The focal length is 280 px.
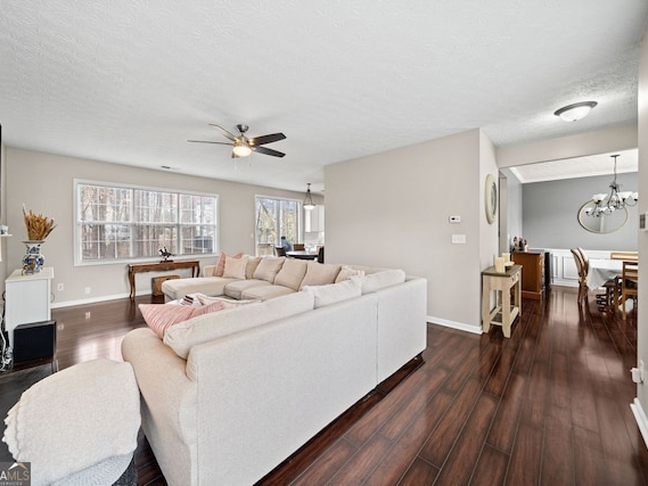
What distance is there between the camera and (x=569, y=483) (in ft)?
4.48

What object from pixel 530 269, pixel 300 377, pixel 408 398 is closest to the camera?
pixel 300 377

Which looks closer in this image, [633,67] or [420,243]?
[633,67]

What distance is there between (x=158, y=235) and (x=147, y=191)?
35.3 inches

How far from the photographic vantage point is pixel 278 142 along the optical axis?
3.99m

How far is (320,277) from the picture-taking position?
134 inches

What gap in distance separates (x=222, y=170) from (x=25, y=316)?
364 cm

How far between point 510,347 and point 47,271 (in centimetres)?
534

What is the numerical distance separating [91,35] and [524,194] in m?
8.44

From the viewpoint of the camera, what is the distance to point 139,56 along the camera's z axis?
2.01m

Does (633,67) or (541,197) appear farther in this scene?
(541,197)

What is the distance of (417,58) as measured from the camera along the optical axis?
2.05m

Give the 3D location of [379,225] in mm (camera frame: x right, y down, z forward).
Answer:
(890, -273, 4432)

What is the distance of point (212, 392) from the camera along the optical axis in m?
1.14

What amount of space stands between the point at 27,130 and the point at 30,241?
1.46 meters

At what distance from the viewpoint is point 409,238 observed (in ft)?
13.4

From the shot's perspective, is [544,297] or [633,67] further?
[544,297]

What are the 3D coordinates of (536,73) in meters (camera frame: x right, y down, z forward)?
(1.73, -1.38, 2.26)

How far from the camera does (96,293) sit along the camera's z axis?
16.1 ft

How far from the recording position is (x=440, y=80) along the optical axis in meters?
2.35

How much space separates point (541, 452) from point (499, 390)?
618 millimetres

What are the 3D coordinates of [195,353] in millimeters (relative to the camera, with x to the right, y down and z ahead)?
(-516, 442, 1107)

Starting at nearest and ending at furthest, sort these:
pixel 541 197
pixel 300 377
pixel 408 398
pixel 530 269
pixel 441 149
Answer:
pixel 300 377, pixel 408 398, pixel 441 149, pixel 530 269, pixel 541 197
